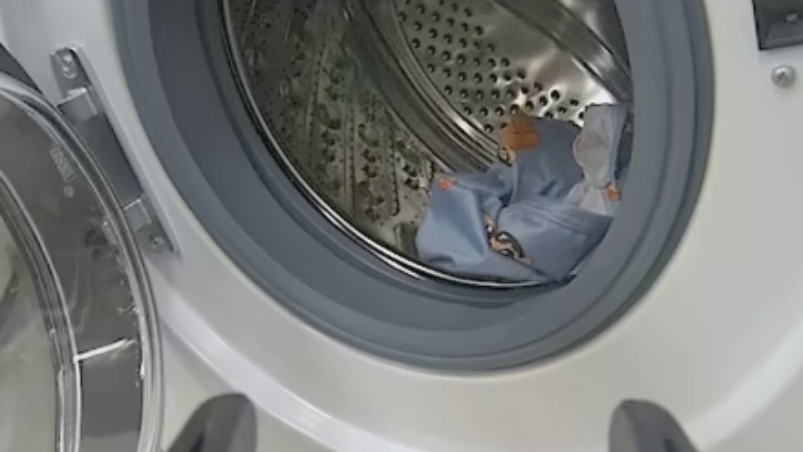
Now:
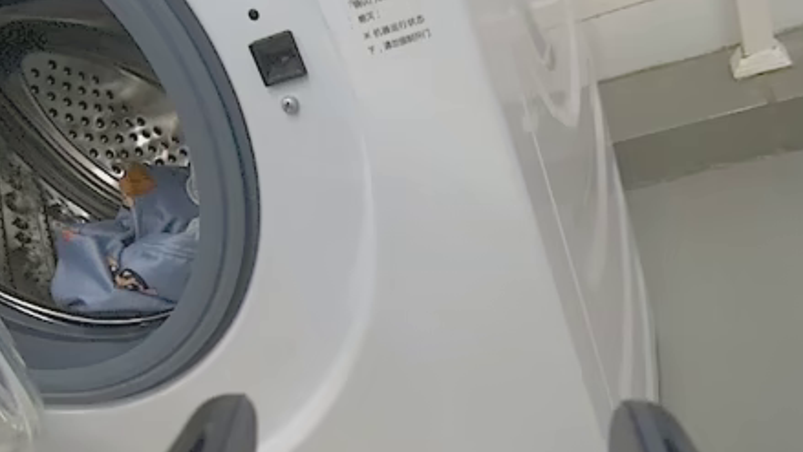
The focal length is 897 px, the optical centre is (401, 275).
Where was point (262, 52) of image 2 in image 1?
[766, 6]
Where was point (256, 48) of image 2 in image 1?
[761, 1]
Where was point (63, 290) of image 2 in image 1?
[429, 243]
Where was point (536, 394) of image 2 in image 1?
out of view
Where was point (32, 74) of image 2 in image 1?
[402, 0]
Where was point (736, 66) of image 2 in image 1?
out of view
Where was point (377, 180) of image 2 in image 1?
out of view
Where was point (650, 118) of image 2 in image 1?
out of view
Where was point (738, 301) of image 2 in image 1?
out of view
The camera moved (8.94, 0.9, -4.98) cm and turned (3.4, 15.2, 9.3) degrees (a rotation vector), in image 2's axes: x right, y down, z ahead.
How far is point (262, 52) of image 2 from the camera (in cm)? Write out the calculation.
In image 1: (766, 6)
Lens distortion: small
With the camera's turn undone = (766, 6) rotated by (-3.4, -15.2, -9.3) degrees = (468, 45)
Shift in x = 468 - 262 = 206 px
Pixels from centre = 468 - 401 = 67 px
Depth = (focal length * move right - pixels from centre * move ahead) / shift = (897 * 8.94 - 67 * (-4.98)) / 206 = (8019.18 - (-333.66)) / 206 = 8352.84 / 206 = 40.5 cm
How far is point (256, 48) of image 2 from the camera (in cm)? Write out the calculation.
In image 1: (761, 1)
Lens distortion: small
With the camera's turn undone = (761, 1) rotated by (-3.4, -15.2, -9.3) degrees = (463, 41)
Shift in x = 463 - 256 = 207 px
Pixels from centre = 463 - 401 = 62 px
Depth = (focal length * move right - pixels from centre * move ahead) / shift = (897 * 8.94 - 62 * (-4.98)) / 207 = (8019.18 - (-308.76)) / 207 = 8327.94 / 207 = 40.2 cm
